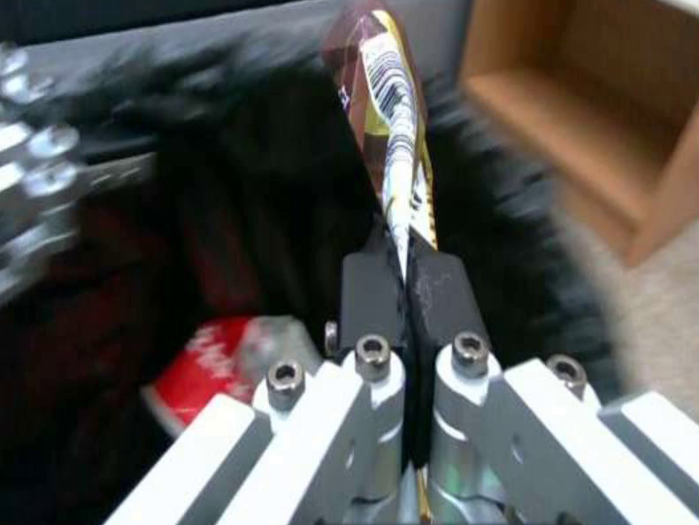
**Question:** please estimate depth for the spot at 308,13
Answer in centimeters.
**Answer:** ~66 centimetres

**Question:** I need the depth offset of the spot at 686,81 relative to the spot at 393,106, please. Answer in centimeters.
**Answer:** ~67 centimetres

**Question:** Q: distance between the spot at 171,9 and the bar wrapper at 394,120 in centimeters?
**Answer:** ~56 centimetres

**Question:** please estimate depth for the spot at 171,9
Answer in centimeters.
**Answer:** ~58 centimetres

**Question:** I need to know if the bar wrapper at 394,120 is closer than 7 centimetres to the camera.
**Answer:** No

**Question:** Let me know the depth of the spot at 537,65. Answer in centimeters.
**Answer:** ~91 centimetres

